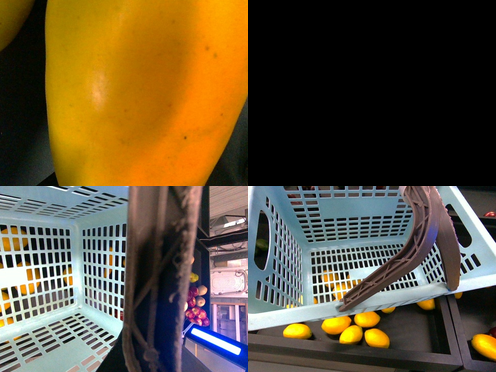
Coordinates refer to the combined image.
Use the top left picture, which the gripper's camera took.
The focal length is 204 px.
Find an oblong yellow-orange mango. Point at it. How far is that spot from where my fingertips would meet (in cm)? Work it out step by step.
Where the fingertips would meet: pixel (152, 155), depth ≈ 10.0 cm
Oblong yellow-orange mango: pixel (146, 107), depth ≈ 5.0 cm
Ahead = object depth - fingertip depth = 5.0 - 10.0 = -5.0 cm
Right of the fingertips ≈ -0.5 cm
Down from the fingertips ≈ -2.3 cm
Distance = sqrt(ahead^2 + right^2 + down^2) = sqrt((-5.0)^2 + (-0.5)^2 + (-2.3)^2) = 5.5 cm
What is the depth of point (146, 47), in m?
0.047
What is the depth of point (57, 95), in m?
0.055
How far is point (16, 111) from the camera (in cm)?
11.2
